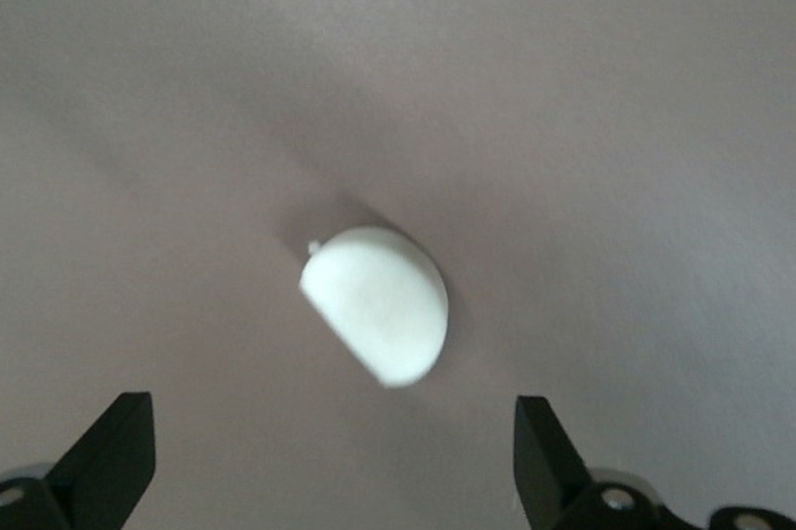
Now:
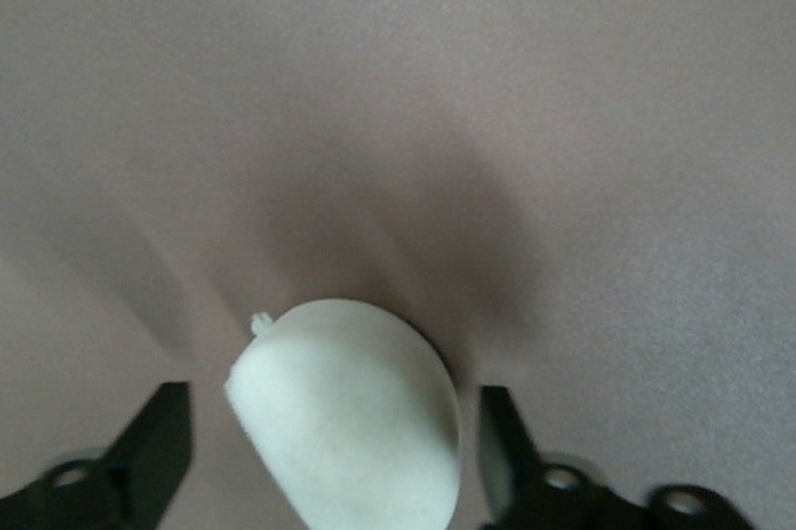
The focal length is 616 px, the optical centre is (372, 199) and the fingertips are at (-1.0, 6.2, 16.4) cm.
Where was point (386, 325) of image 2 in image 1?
[397, 235]
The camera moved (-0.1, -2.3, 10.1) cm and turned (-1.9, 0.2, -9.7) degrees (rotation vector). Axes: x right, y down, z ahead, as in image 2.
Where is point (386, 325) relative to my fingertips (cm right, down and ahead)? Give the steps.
In image 1: (397, 235)
Lens distortion: small
Corrected for the turn = (397, 235) rotated by (1.9, -0.2, 9.7) degrees = (390, 218)
Parallax in y = 218 - 325 = -107 px
Pixels from centre = 218 - 199 = 19 px
Depth = (focal length * move down - pixels from centre * move ahead) / parallax = (616 * (-2.3) - 19 * 10.1) / (-107) = (-1416.8 - 191.9) / (-107) = -1608.7 / (-107) = 15.0 cm
Right of the camera = (x - centre x) * depth / focal length = (386 - 372) * 15.0 / 616 = 0.3 cm
Down from the camera = (y - centre y) * depth / focal length = (325 - 199) * 15.0 / 616 = 3.1 cm
From the fingertips = (right, down, depth) - fingertips = (0.3, 3.1, 15.0) - (-1.0, 6.2, 16.4) = (1.3, -3.1, -1.4) cm
Between the fingers? no
